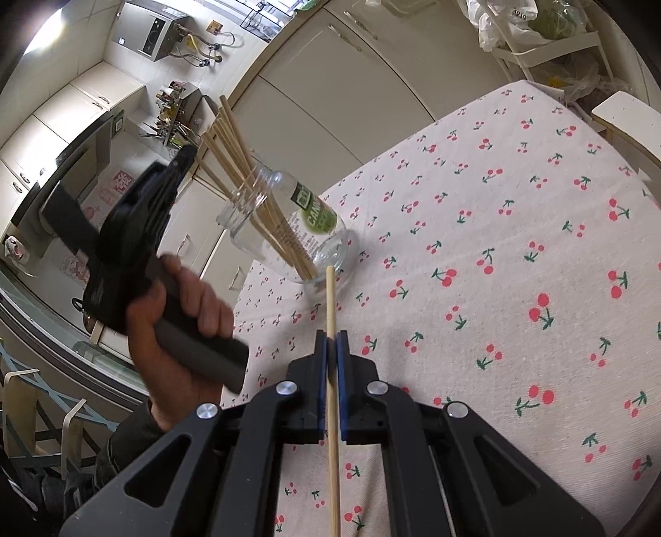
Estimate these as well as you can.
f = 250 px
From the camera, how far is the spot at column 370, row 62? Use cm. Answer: The camera is 64.7 centimetres from the spot at column 370, row 62.
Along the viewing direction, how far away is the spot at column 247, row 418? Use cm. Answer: It's roughly 6.3 centimetres from the lens.
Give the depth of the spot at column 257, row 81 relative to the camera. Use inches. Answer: About 30.0 inches from the camera.
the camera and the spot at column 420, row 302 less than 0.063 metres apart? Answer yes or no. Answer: No.
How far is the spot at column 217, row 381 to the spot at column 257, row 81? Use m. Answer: Looks like 1.069 metres.
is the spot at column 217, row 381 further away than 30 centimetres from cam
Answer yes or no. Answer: No.
